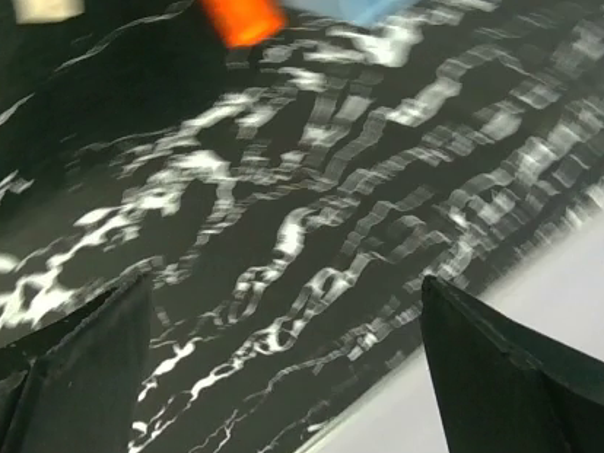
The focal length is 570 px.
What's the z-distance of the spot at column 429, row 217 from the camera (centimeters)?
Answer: 43.5cm.
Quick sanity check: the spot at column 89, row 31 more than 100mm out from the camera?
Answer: Yes.
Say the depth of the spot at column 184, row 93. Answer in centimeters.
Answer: 30.4cm.
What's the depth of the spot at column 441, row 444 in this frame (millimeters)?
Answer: 510mm.
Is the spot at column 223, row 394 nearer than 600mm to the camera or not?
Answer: Yes.
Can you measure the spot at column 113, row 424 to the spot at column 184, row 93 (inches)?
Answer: 8.6in.
